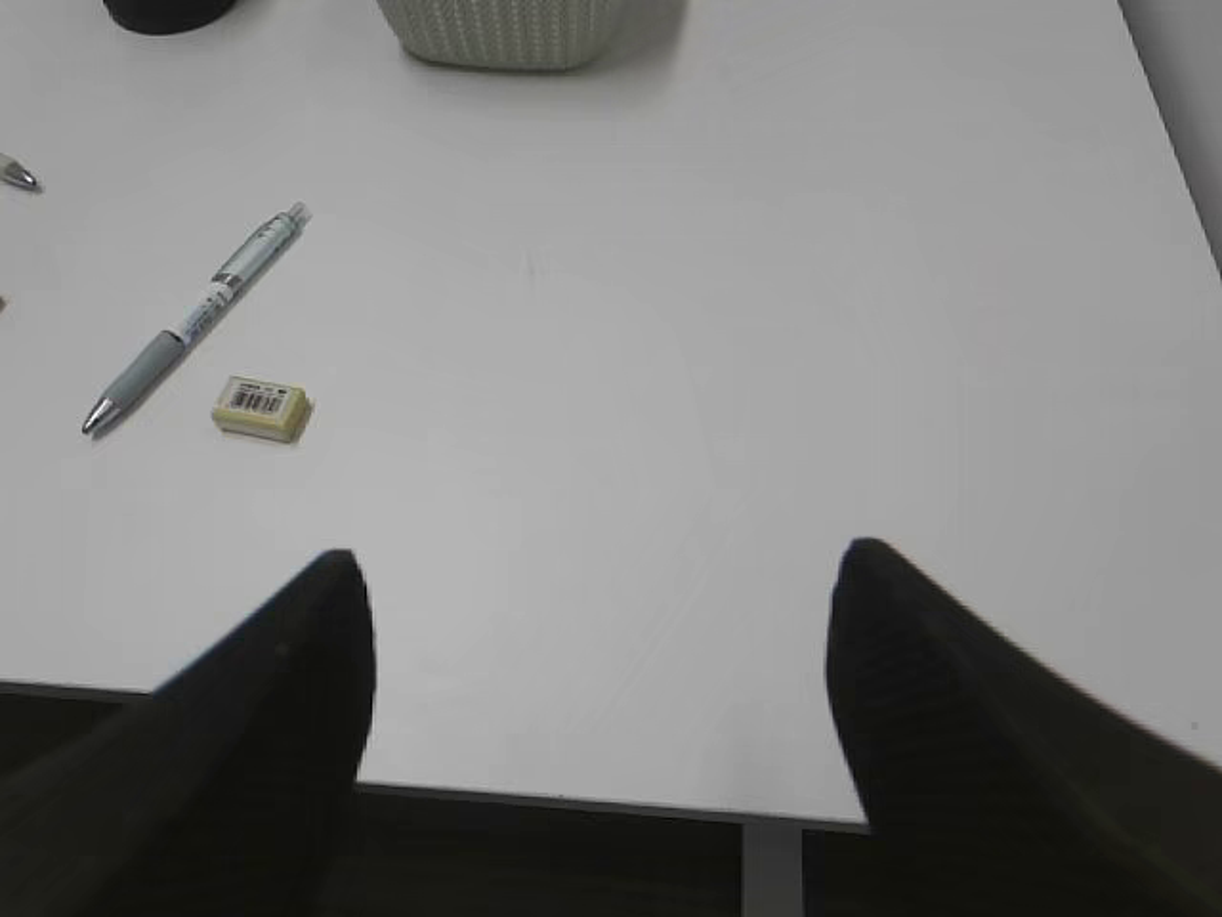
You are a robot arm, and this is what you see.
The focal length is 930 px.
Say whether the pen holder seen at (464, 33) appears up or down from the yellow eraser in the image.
up
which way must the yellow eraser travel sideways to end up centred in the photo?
right
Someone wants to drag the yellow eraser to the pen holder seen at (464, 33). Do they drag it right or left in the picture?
right
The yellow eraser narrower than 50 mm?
yes
